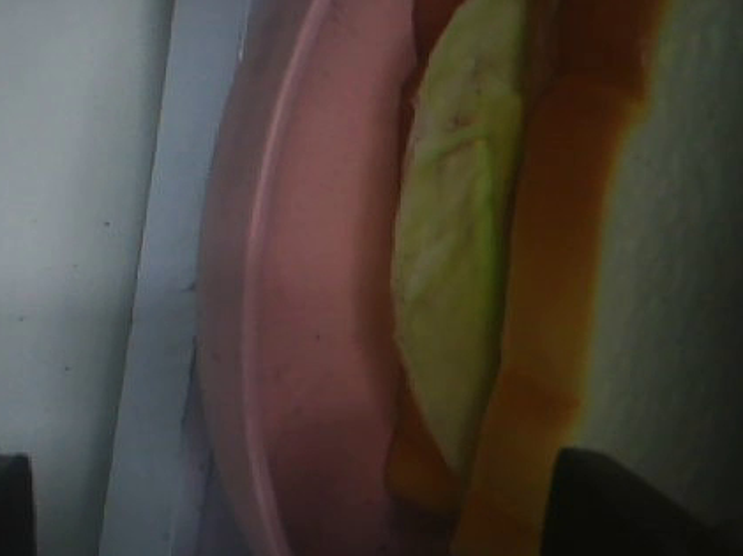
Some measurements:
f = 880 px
jaw tips to the pink plate at (323,454) forward along the approach axis	66 millimetres
lateral gap from the jaws to the pink plate at (323,454)	Right: 8 millimetres
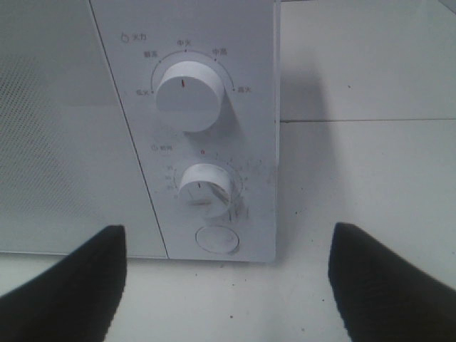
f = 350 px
jaw tips to the microwave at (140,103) forward along the approach axis	114 millimetres
lateral gap from the jaws to the round button at (216,239)	Left: 7 millimetres
